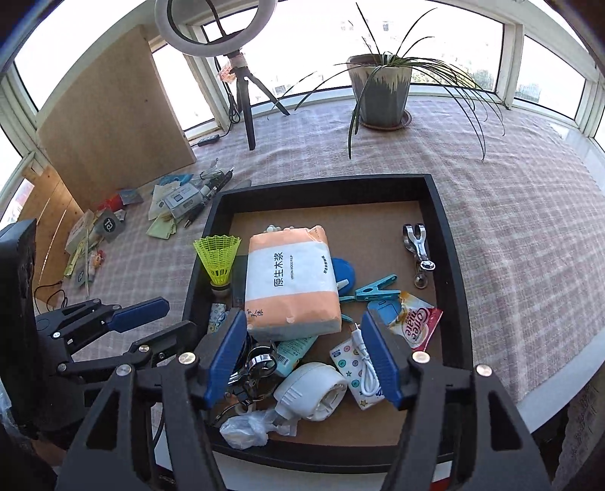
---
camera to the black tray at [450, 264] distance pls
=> 21.5 cm.
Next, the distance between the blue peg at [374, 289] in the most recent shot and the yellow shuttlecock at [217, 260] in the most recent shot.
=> 19.0 cm.
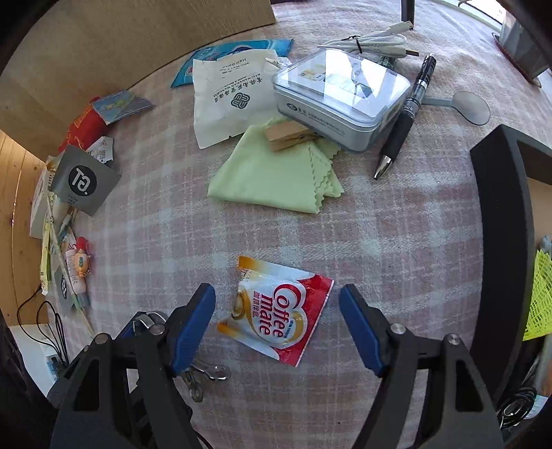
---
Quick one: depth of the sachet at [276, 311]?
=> 12.1 cm.
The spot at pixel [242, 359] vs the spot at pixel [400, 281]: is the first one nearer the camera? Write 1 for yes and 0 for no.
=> 0
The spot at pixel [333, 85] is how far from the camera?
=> 9.5 cm.
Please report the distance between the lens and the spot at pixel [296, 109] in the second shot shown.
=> 10.9 cm.
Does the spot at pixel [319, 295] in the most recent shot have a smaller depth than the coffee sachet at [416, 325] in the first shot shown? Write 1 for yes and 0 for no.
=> 1
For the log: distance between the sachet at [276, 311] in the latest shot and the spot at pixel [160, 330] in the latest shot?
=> 6.9 cm.
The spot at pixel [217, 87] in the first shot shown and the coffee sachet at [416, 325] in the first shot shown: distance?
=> 63.0 cm.
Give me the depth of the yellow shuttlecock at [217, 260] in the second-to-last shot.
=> 27.5 cm.
